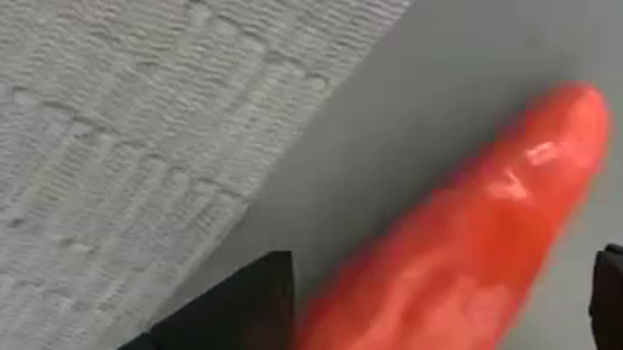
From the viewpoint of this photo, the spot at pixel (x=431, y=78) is 10 centimetres away.
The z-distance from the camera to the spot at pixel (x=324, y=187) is 11 centimetres.
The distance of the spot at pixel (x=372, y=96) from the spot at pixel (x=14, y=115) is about 5 centimetres.
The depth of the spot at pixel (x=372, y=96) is 10 centimetres.
